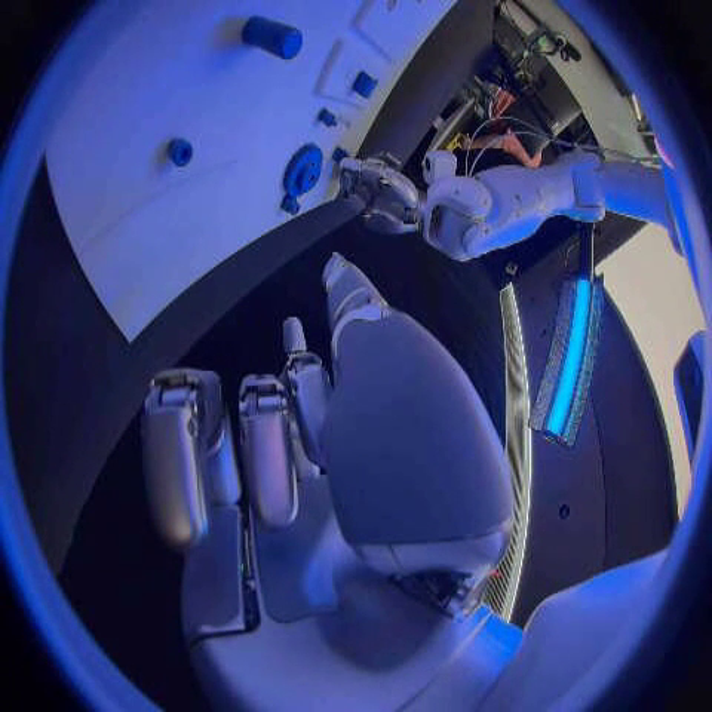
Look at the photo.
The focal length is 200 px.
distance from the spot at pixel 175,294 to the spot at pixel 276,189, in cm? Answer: They're about 15 cm apart.
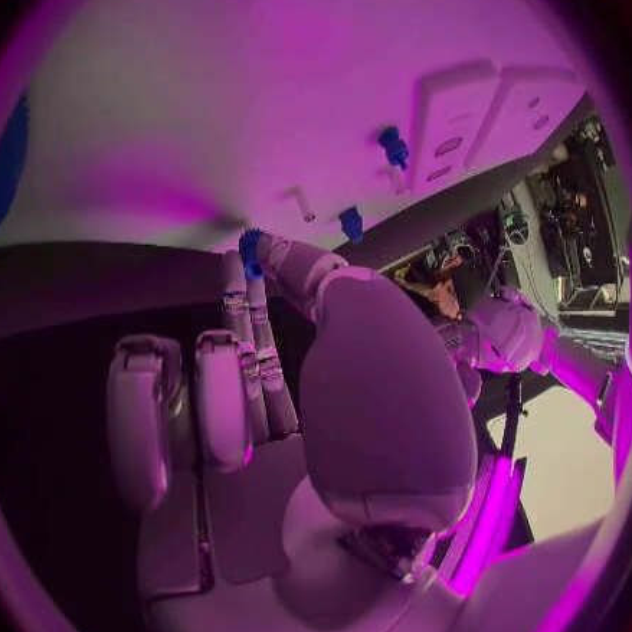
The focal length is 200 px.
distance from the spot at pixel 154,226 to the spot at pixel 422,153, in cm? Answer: They're about 18 cm apart.
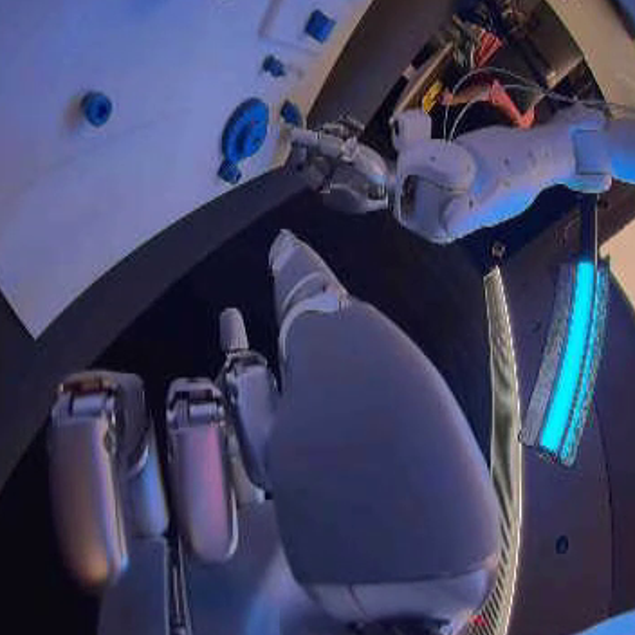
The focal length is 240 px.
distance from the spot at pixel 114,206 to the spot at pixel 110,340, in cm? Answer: They're about 18 cm apart.
